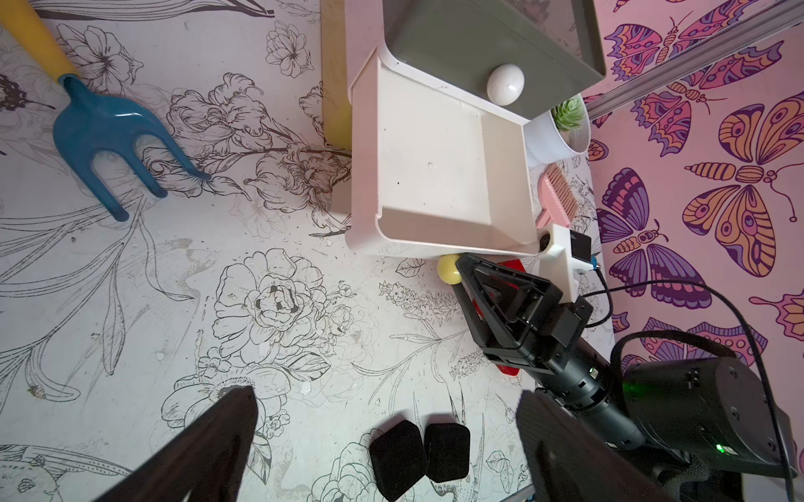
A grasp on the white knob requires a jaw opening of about 29 mm.
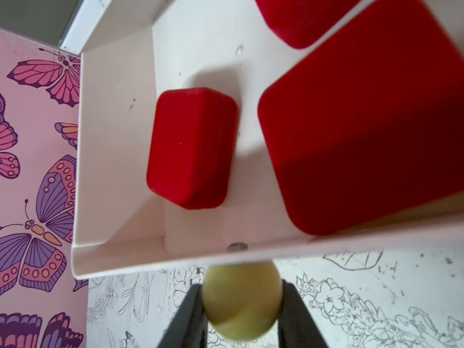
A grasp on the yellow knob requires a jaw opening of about 25 mm.
